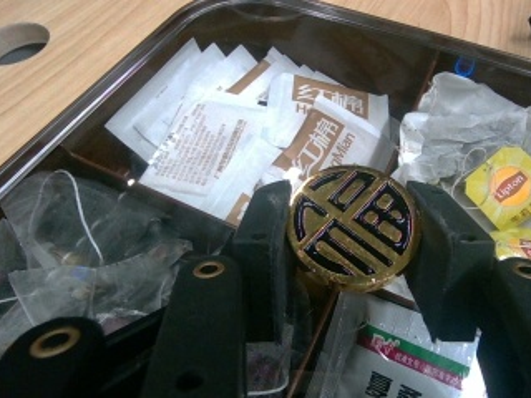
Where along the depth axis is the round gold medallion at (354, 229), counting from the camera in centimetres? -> 8.8
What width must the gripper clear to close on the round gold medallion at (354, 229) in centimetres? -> 3.3
